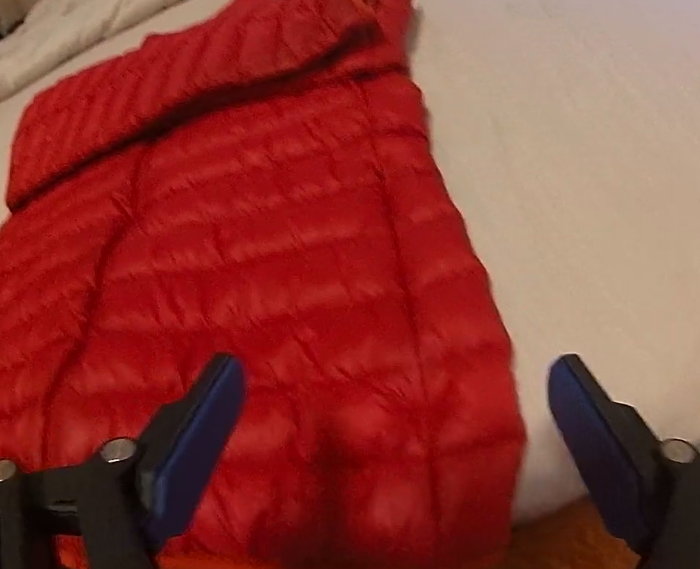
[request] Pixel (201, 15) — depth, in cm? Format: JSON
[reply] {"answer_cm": 58.5}
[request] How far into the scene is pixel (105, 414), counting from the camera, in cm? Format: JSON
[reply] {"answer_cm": 17.2}
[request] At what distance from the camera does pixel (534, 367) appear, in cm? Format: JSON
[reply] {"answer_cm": 16.9}
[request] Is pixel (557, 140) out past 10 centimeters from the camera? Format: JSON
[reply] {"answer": true}
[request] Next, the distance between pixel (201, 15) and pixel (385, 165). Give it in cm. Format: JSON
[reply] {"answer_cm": 55.1}
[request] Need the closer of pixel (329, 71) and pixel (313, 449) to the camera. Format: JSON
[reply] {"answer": "pixel (313, 449)"}
